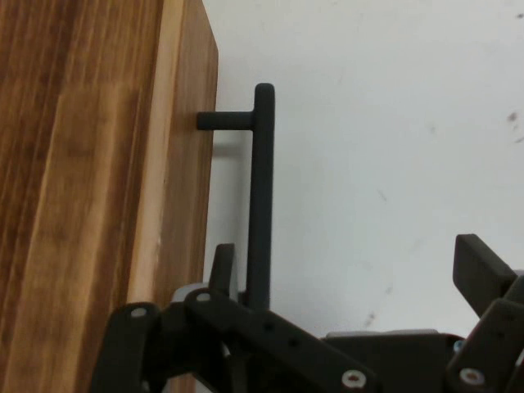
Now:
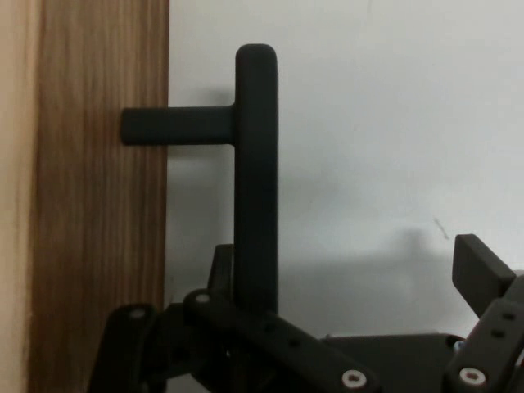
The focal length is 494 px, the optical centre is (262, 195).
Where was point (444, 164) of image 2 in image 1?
[383, 161]
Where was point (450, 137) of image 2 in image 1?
[386, 147]
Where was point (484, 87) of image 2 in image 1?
[403, 122]
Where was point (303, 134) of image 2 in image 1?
[304, 146]
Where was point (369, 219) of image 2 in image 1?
[341, 190]
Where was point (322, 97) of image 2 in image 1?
[315, 126]
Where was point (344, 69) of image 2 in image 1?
[327, 112]
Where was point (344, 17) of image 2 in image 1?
[327, 87]
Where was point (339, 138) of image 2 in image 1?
[324, 148]
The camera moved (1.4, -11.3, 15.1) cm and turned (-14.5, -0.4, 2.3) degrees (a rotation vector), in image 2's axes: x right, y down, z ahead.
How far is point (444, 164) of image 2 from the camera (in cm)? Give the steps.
In image 1: (383, 161)
Lens distortion: small
Without the rotation = (383, 161) rotated by (14.5, 0.4, -2.3) degrees = (389, 25)
Shift in y = 25 - 164 = -139 px
Pixels from centre = 25 - 195 = -170 px
Depth = (focal length * move down - pixels from centre * move ahead) / shift = (494 * (-11.3) - (-170) * 15.1) / (-139) = (-5582.2 - (-2567)) / (-139) = -3015.2 / (-139) = 21.7 cm
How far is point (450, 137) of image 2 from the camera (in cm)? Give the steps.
In image 1: (386, 147)
Lens distortion: small
Without the rotation = (386, 147) rotated by (14.5, 0.4, -2.3) degrees = (393, 9)
Shift in y = 9 - 137 = -128 px
Pixels from centre = 9 - 195 = -186 px
Depth = (focal length * move down - pixels from centre * move ahead) / shift = (494 * (-11.3) - (-186) * 15.1) / (-128) = (-5582.2 - (-2808.6)) / (-128) = -2773.6 / (-128) = 21.7 cm
